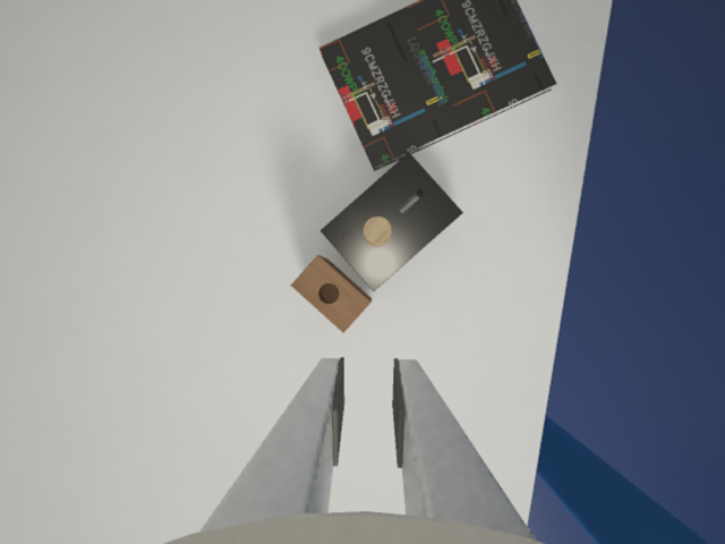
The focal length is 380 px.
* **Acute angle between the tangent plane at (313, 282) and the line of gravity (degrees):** 89
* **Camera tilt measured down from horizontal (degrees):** 88
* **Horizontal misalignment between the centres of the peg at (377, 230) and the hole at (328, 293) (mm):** 69
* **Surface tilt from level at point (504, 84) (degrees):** 0
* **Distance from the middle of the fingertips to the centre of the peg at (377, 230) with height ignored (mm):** 69
